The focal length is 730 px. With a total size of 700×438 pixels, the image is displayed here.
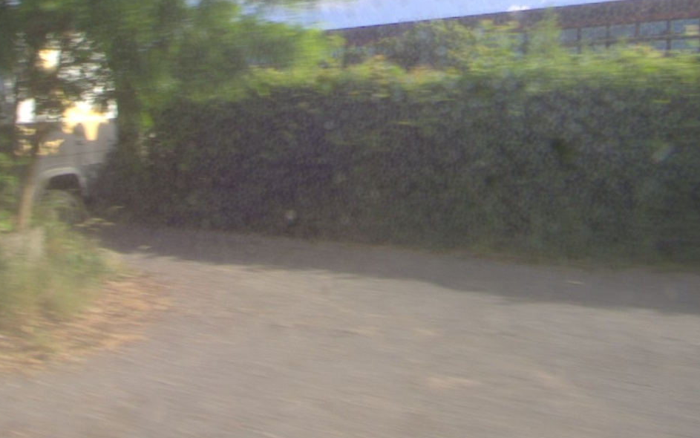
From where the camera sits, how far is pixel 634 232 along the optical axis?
8.61 m

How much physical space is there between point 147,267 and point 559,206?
4.67m

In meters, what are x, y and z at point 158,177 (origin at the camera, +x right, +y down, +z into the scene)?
(-3.01, -0.61, 11.19)

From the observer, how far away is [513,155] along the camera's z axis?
29.5 feet

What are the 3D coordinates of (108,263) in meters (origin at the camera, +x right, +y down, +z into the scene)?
(-2.21, 0.40, 6.53)

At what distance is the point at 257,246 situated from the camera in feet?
28.2

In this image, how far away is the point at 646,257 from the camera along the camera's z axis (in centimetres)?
801

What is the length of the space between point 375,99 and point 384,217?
156cm

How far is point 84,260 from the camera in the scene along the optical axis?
20.9 feet

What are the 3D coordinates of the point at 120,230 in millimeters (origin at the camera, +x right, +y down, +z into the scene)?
(-3151, 159, 9782)

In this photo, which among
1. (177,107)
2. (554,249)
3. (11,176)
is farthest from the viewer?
(177,107)

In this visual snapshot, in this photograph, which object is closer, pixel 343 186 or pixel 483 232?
pixel 483 232

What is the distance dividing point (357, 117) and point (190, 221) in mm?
2962

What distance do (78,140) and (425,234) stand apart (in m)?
4.70

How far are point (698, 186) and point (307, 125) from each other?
475cm

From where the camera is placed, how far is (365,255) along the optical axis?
316 inches

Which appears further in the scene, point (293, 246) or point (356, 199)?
point (356, 199)

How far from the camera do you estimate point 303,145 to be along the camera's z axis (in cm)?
1010

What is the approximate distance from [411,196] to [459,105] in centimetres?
130

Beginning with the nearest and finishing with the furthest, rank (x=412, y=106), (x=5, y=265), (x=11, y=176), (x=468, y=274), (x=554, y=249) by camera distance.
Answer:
1. (x=5, y=265)
2. (x=11, y=176)
3. (x=468, y=274)
4. (x=554, y=249)
5. (x=412, y=106)

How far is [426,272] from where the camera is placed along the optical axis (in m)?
7.11

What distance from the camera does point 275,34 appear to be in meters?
6.39

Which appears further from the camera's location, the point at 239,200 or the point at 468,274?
the point at 239,200
